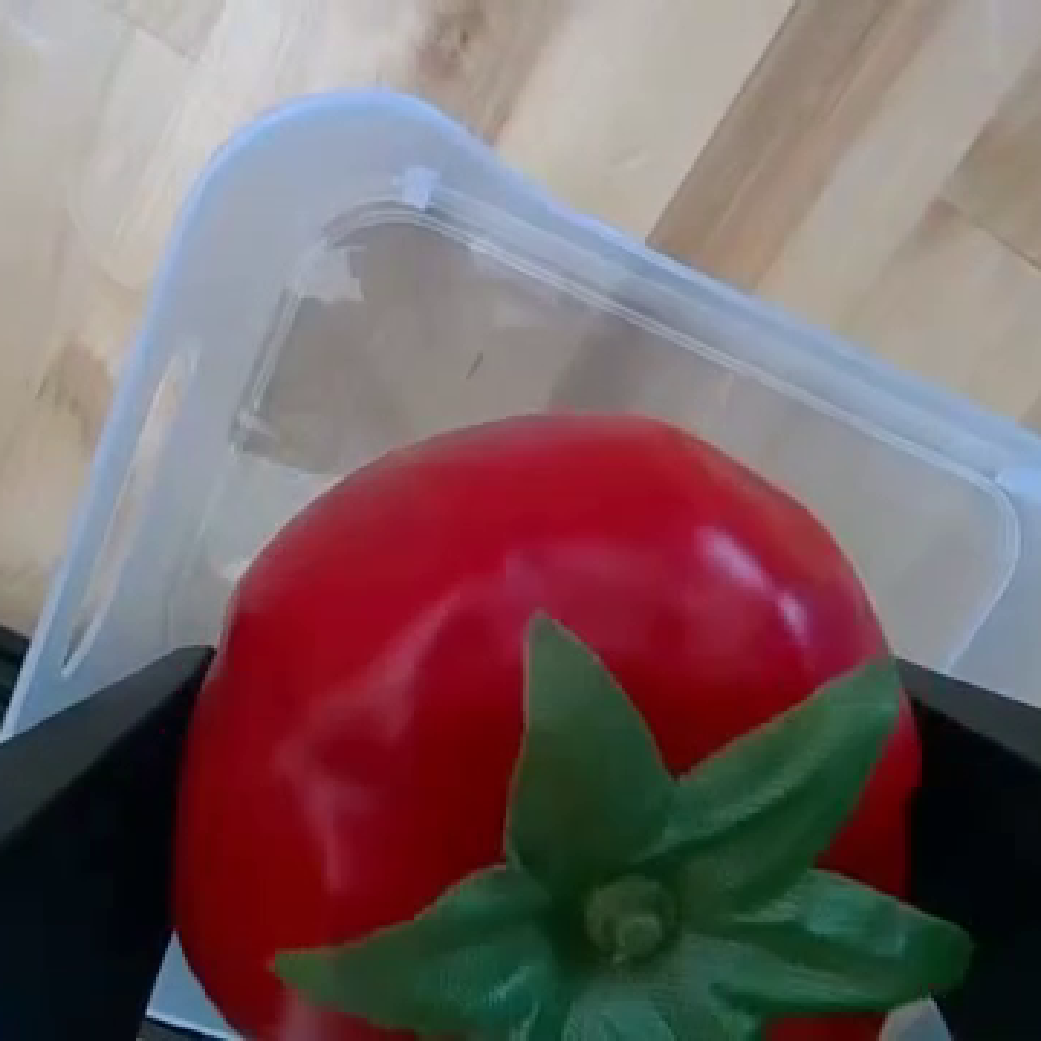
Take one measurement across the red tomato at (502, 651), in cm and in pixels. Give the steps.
Physical span ≈ 6.3 cm
Endpoints: (177, 902), (741, 468)
Apparent span = √((741 − 177)² + (902 − 468)²) = 712 px
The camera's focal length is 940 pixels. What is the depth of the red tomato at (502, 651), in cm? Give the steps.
Depth = focal length × physical span / apparent span = 940 × 6.3 / 712 = 8.3 cm
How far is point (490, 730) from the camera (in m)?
0.071
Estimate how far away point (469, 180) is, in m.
0.187
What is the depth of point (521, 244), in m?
0.191
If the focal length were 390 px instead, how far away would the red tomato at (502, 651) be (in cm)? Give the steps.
Depth = focal length × physical span / apparent span = 390 × 6.3 / 712 = 3.5 cm
